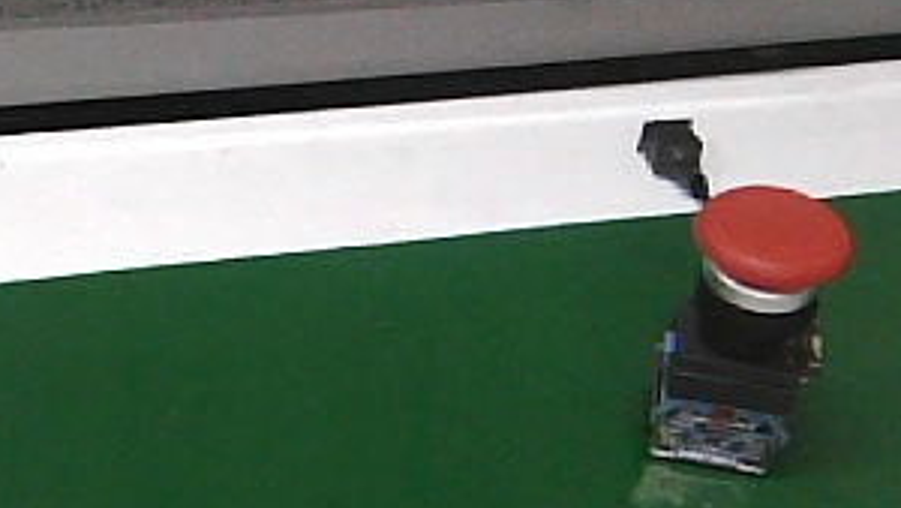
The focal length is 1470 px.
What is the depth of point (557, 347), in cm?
44.5
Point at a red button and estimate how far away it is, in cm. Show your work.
Pixel: (773, 238)
Edges: (698, 240), (851, 240)
Size in the image = 851 − 698 = 153 px
Actual size ≈ 3.7 cm
Distance = focal length × actual size / size in the image = 1470 × 3.7 / 153 = 35.5 cm
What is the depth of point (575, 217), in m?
0.60
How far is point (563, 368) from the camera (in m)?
0.44
